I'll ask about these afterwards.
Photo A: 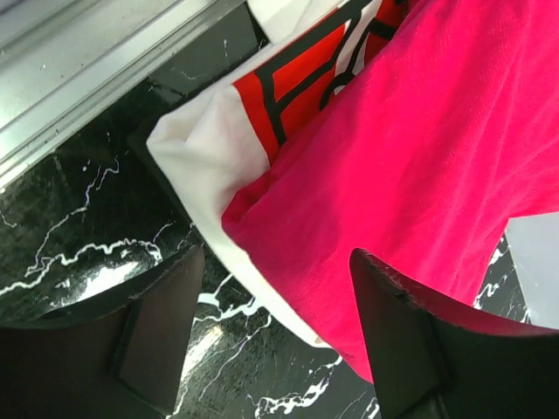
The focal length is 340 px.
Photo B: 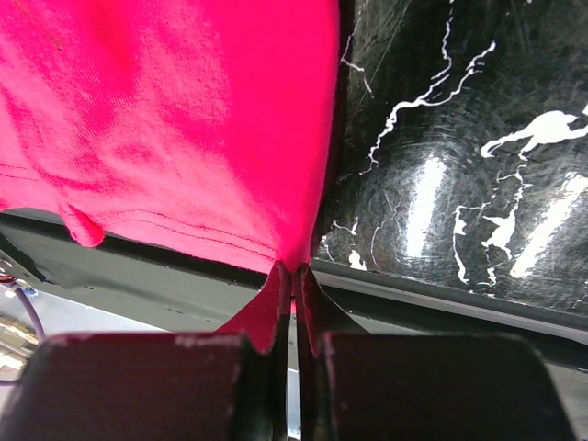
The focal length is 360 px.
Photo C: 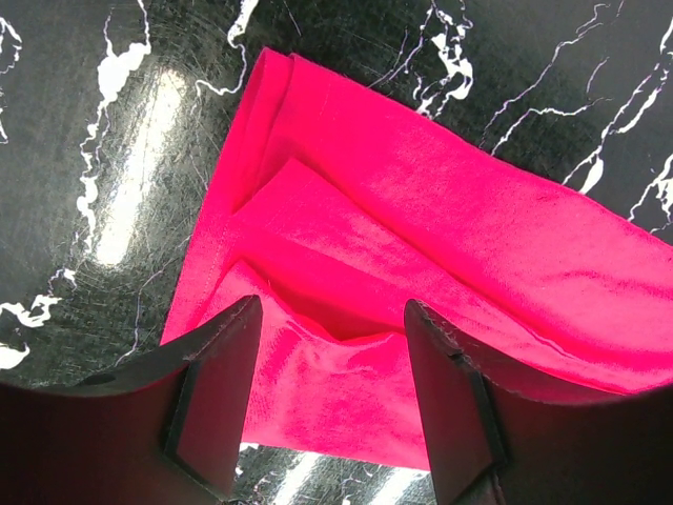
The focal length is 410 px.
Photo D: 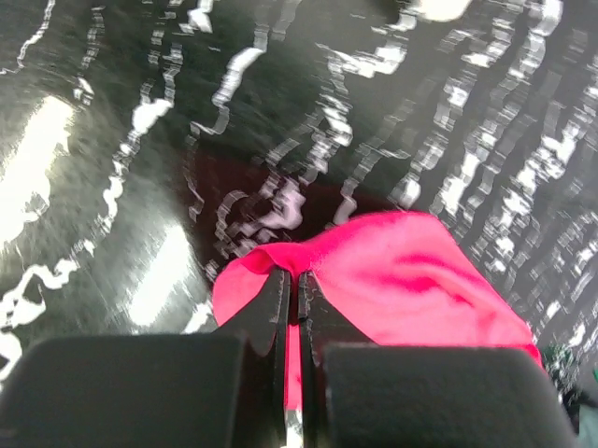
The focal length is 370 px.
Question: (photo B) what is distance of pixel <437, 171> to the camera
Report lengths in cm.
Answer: Estimated at 10.4 cm.

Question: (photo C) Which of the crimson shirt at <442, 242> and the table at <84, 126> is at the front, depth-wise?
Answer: The table, I think.

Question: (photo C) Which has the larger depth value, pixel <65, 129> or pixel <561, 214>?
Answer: Looks like pixel <561, 214>.

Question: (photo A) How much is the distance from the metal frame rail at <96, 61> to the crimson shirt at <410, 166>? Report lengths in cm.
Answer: About 15.2 cm, straight-line.

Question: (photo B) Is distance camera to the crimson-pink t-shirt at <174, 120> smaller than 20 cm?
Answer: yes

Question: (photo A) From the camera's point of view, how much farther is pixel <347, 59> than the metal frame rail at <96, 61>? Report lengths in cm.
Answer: 3.6 cm, approximately.

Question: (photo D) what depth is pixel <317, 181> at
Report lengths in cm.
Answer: I'd say 30.8 cm.

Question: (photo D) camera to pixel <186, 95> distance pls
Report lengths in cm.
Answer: 24.4 cm, roughly.

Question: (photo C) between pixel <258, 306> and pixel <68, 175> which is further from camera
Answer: Pixel <68, 175> is further.

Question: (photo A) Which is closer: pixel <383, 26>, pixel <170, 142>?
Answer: Pixel <170, 142>, I think.

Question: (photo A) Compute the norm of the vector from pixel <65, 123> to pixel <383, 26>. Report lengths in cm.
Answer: Close to 16.9 cm.

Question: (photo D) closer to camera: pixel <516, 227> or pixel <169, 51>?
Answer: Should be pixel <169, 51>.

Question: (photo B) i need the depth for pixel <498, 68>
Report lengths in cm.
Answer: I'd estimate 7.8 cm.

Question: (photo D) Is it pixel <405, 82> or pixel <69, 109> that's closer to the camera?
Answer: Pixel <69, 109> is the nearer one.

